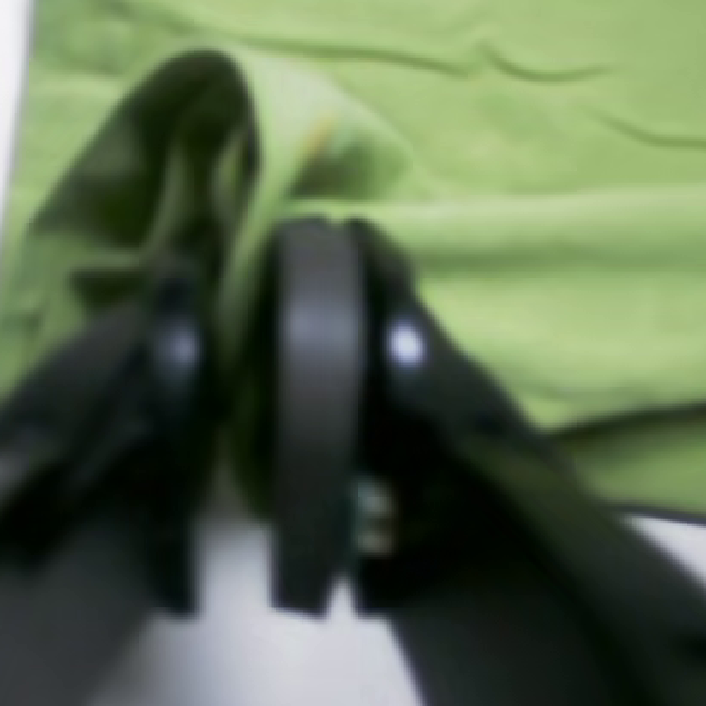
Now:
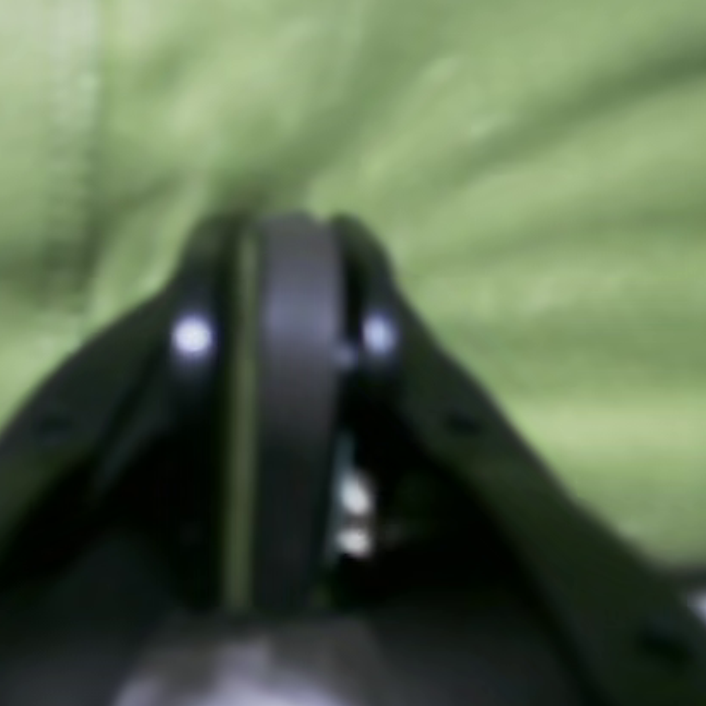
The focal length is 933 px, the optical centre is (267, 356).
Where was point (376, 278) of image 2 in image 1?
on the gripper
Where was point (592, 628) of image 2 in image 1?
on the gripper
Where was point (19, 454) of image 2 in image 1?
on the gripper
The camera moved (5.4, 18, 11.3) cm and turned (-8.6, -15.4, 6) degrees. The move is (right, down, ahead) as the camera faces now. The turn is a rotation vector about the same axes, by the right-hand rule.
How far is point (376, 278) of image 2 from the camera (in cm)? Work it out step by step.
In image 1: it moves with the camera, so can't triangulate
Depth by eye ≈ 9.9 cm
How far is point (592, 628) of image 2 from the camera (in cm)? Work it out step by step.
In image 1: it moves with the camera, so can't triangulate
Depth by eye ≈ 6.4 cm
